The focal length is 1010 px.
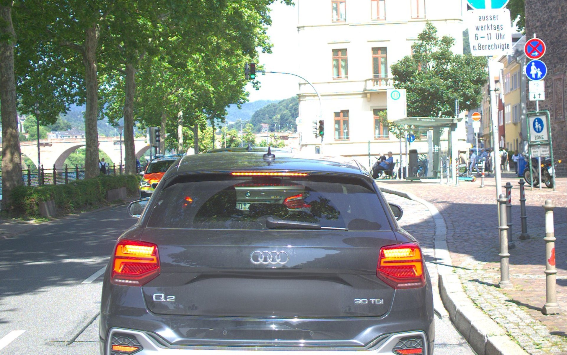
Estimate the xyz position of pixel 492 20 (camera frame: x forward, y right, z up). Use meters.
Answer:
(11.05, 2.30, 1.66)

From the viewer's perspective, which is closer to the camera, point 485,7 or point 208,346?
point 208,346

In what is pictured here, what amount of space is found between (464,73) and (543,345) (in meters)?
36.5

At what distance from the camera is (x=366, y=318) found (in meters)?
4.93

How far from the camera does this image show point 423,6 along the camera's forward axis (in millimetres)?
68234

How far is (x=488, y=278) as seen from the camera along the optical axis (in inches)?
411

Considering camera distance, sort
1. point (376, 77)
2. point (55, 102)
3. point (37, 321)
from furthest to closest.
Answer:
point (376, 77) > point (55, 102) > point (37, 321)

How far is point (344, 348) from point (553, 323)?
3488 millimetres

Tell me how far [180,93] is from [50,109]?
25417 mm

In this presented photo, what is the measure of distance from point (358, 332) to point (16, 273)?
934 cm

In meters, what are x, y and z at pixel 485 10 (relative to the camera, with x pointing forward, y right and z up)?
(11.02, 2.22, 1.77)

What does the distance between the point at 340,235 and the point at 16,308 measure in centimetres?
611

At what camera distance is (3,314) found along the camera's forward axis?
9731mm

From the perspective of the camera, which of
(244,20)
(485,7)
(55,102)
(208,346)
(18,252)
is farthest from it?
(55,102)

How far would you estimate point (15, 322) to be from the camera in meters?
9.24

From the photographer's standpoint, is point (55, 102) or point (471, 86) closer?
point (471, 86)

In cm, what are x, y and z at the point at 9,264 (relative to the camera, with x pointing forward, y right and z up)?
(1499, -403, -133)

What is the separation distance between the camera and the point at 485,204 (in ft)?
77.4

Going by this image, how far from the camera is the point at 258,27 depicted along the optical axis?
43212 mm

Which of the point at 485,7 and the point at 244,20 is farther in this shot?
the point at 244,20

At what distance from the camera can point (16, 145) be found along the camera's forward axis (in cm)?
2736

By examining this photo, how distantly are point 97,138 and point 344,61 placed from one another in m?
32.6

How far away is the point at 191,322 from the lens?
4.91m
